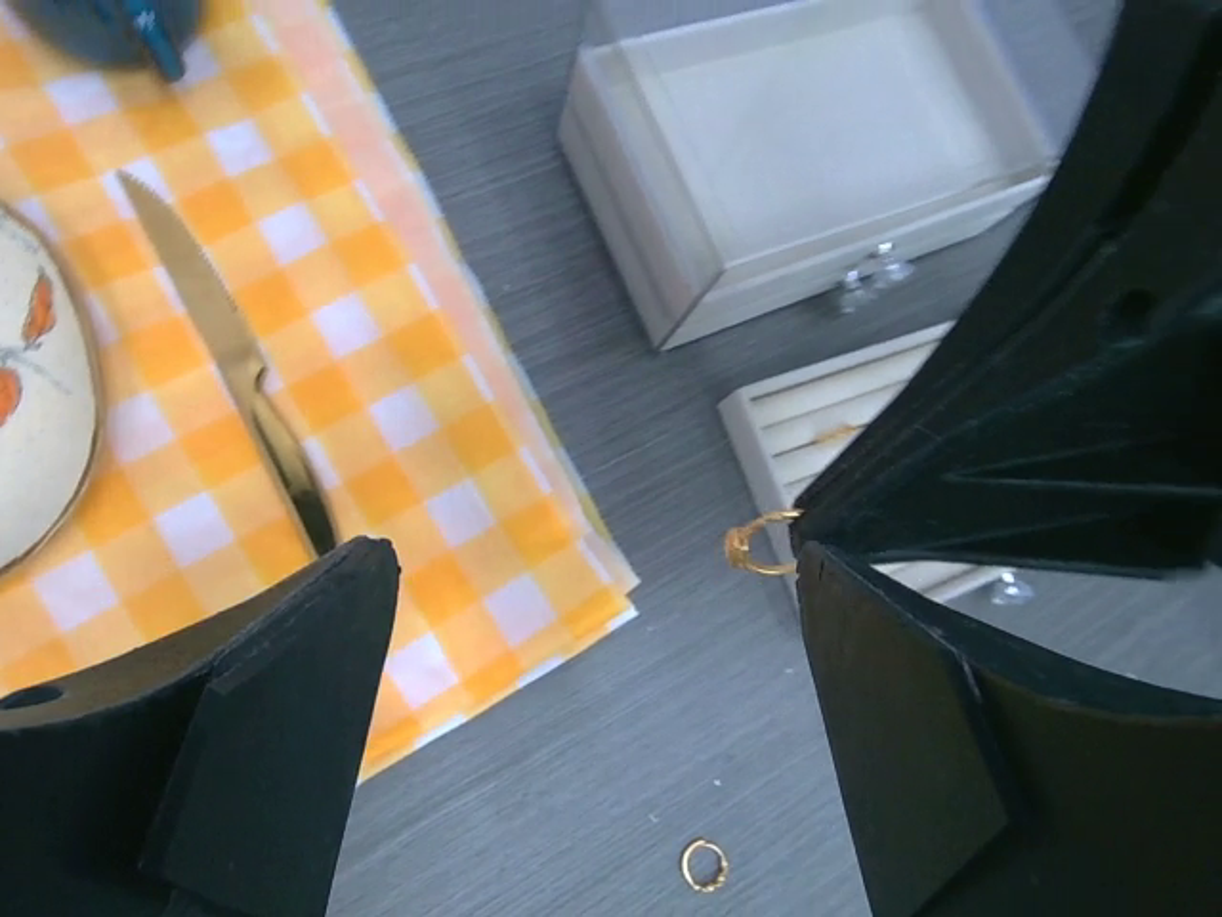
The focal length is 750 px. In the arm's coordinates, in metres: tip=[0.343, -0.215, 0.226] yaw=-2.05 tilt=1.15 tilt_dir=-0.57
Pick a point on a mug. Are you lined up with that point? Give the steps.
Mug: at (107, 33)
Where the gripper would land, going straight down: (508, 614)
Gap right in the image ≈ -0.189 m
Gap up in the image ≈ 0.248 m
Image right, in the arm's axes = (cos(yaw), sin(yaw)) = (cos(-2.05), sin(-2.05)) = (-0.461, -0.887)
Image up, in the arm's axes = (-sin(yaw), cos(yaw)) = (0.887, -0.461)
Move = gap right × image right + gap up × image up = -0.189 × (-0.461, -0.887) + 0.248 × (0.887, -0.461) = (0.307, 0.053) m
Goal = tip + move = (0.343, -0.215) + (0.307, 0.053) = (0.650, -0.162) m
Length of the move = √(0.307² + 0.053²) = 0.312 m
Lined up (within 0.02 m)? 0.312 ≥ 0.02, so no
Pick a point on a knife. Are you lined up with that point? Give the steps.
Knife: at (205, 297)
Where the gripper would land, going straight down: (508, 614)
Gap right in the image ≈ -0.145 m
Gap up in the image ≈ 0.142 m
Image right, in the arm's axes = (cos(yaw), sin(yaw)) = (cos(-2.05), sin(-2.05)) = (-0.461, -0.887)
Image up, in the arm's axes = (-sin(yaw), cos(yaw)) = (0.887, -0.461)
Move = gap right × image right + gap up × image up = -0.145 × (-0.461, -0.887) + 0.142 × (0.887, -0.461) = (0.193, 0.063) m
Goal = tip + move = (0.343, -0.215) + (0.193, 0.063) = (0.536, -0.152) m
Length of the move = √(0.193² + 0.063²) = 0.203 m
Lined up (within 0.02 m)? 0.203 ≥ 0.02, so no
